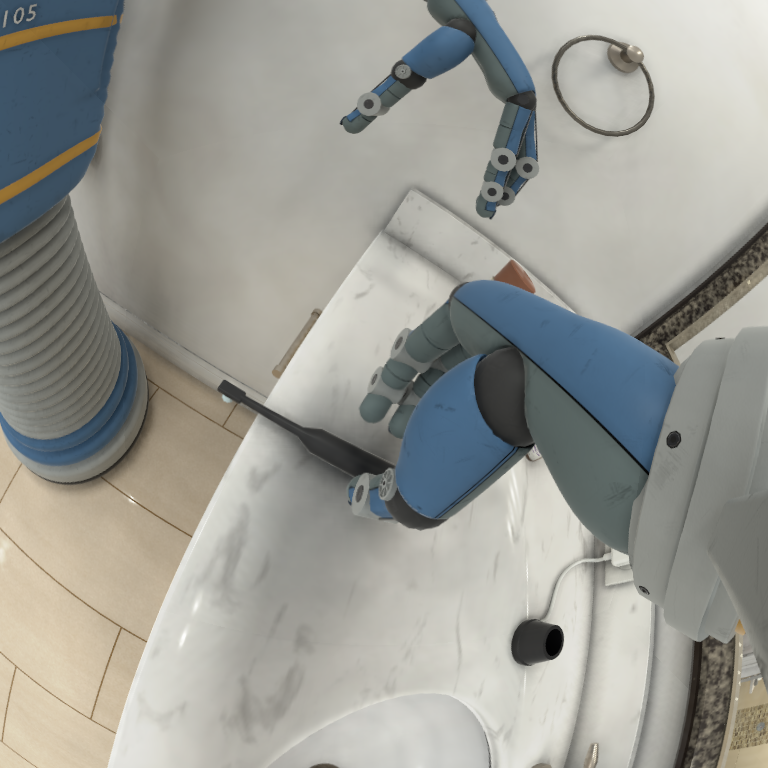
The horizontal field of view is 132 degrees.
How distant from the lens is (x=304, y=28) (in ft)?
1.02

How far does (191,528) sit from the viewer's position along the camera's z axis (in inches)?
34.51

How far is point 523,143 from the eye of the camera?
0.909 ft

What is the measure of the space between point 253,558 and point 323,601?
0.07 meters

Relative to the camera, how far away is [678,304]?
0.44 m

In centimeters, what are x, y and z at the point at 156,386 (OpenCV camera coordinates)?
(-84.7, 0.9, 104.0)

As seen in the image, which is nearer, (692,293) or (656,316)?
(692,293)

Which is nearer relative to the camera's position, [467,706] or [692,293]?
[467,706]

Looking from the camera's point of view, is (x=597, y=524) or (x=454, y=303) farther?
(x=454, y=303)

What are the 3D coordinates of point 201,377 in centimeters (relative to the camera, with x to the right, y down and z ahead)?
(-68.7, -2.4, 112.4)

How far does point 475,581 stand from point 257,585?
21.9cm

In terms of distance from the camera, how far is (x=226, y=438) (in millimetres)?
1094

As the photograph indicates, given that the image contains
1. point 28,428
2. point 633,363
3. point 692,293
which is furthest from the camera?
point 28,428

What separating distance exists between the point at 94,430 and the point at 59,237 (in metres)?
0.54

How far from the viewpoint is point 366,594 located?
246 mm

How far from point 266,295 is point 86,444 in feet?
2.23

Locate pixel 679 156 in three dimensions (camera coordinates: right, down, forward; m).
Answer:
(0.490, -0.377, 0.299)

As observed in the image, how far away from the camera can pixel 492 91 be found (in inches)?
9.34

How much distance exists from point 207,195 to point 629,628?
1.10 meters

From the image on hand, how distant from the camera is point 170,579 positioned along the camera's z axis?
29.72 inches

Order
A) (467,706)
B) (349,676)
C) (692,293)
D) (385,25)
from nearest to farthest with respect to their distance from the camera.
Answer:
(349,676) → (467,706) → (385,25) → (692,293)

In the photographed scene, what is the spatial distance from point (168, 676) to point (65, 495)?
104.4 centimetres

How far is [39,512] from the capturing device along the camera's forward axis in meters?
0.60
